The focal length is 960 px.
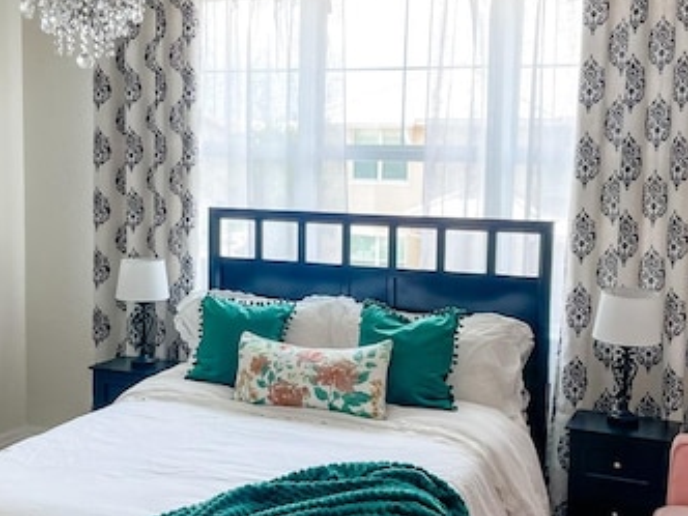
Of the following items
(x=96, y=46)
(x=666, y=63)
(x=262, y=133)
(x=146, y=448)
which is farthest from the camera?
(x=262, y=133)

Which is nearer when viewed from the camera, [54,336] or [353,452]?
[353,452]

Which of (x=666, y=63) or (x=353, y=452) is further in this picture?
(x=666, y=63)

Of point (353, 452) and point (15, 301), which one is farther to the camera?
point (15, 301)

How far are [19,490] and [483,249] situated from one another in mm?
2160

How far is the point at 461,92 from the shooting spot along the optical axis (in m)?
4.08

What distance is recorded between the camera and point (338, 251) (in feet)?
14.1

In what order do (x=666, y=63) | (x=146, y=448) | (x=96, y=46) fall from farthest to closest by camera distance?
(x=666, y=63) → (x=146, y=448) → (x=96, y=46)

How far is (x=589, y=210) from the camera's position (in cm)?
384

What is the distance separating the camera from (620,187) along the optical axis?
12.4 feet

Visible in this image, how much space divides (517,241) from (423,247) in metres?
0.40

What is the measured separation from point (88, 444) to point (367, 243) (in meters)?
1.64

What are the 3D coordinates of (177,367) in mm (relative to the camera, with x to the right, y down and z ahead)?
(-718, 472, 4093)

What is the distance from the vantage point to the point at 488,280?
397 centimetres

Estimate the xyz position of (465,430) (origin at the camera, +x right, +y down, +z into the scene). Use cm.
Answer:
(41, 59, 332)

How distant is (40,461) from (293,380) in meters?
1.01

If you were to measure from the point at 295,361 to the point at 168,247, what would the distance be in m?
1.18

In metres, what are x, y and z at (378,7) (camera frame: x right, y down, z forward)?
(0.15, -1.10, 4.20)

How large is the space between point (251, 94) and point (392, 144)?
0.71 m

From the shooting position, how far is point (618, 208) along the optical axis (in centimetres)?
380

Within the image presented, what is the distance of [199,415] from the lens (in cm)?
345

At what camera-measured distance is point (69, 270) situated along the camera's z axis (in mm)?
4848

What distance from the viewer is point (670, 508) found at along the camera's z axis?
10.3 feet
